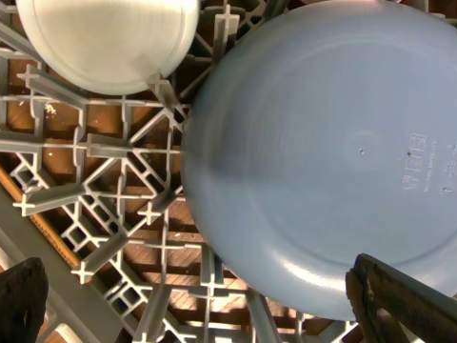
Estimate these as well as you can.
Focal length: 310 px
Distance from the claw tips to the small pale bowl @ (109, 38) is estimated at 6 in.
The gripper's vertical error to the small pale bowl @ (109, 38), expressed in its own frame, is 3 in up.
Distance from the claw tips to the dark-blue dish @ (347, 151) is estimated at 4 in.
